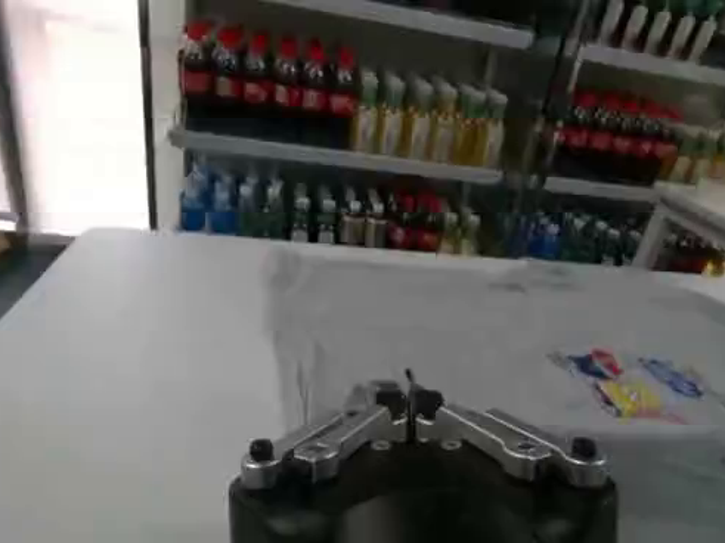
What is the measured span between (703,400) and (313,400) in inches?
13.72

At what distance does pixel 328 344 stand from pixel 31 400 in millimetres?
212

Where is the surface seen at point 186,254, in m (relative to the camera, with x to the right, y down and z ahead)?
(-0.187, -0.018, 0.526)

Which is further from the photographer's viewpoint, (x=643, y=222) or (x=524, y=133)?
(x=643, y=222)

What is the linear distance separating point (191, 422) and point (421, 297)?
10.72 inches

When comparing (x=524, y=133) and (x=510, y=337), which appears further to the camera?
(x=524, y=133)

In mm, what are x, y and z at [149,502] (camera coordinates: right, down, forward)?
(-116, 126, 267)

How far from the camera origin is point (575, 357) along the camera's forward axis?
0.45 metres

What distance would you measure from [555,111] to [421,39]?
537mm

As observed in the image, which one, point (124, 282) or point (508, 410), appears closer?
point (508, 410)

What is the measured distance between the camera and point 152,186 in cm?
117.8

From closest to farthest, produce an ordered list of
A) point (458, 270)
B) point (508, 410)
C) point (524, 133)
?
point (508, 410)
point (458, 270)
point (524, 133)

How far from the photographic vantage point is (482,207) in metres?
1.52

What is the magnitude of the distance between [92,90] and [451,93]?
1.24m

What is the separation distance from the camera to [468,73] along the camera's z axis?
157.9 centimetres

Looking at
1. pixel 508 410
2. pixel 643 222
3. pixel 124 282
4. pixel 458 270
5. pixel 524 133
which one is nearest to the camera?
pixel 508 410

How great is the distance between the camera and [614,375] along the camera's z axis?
1.437 feet

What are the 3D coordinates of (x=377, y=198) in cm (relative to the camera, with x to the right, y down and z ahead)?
(4.5, -21.5, 144.0)

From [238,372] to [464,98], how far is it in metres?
1.15

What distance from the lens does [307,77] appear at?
1222 mm

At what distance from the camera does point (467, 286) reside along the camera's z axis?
1.818ft

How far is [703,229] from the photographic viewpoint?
1163 mm

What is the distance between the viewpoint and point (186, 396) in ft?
1.13
